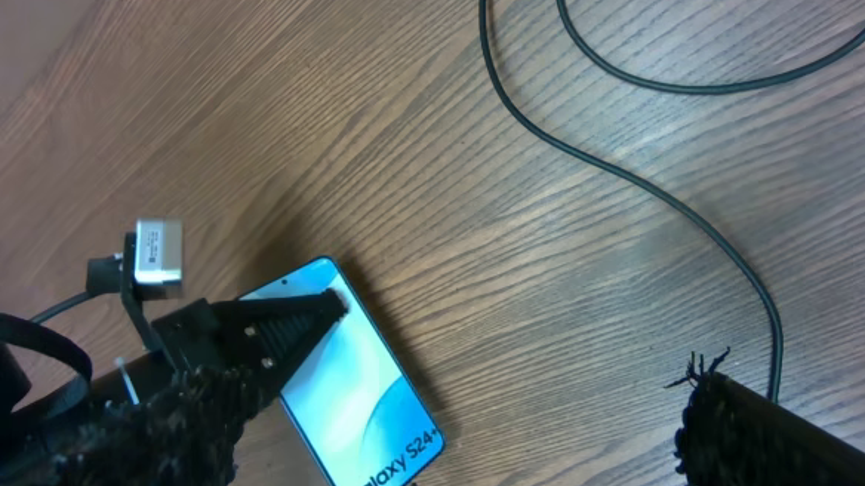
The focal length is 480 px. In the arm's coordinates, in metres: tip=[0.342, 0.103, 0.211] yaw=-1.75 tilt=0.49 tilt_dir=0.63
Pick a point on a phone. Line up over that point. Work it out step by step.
Phone: at (360, 415)
Going straight down, the gripper lands at: (600, 242)
Gap right in the image ~ -0.139 m
Gap up in the image ~ -0.110 m
Image right, in the arm's axes = (cos(yaw), sin(yaw)) = (cos(-1.75), sin(-1.75)) = (-0.178, -0.984)
Image up, in the arm's axes = (-sin(yaw), cos(yaw)) = (0.984, -0.178)
Move = gap right * image right + gap up * image up = -0.139 * (-0.178, -0.984) + (-0.110) * (0.984, -0.178) = (-0.083, 0.156) m
New position = tip + move = (0.342, 0.103) + (-0.083, 0.156) = (0.259, 0.259) m
Distance to move = sqrt((-0.083)**2 + 0.156**2) = 0.177 m
Lined up before the move (within 0.02 m)? 0.177 >= 0.02, so no
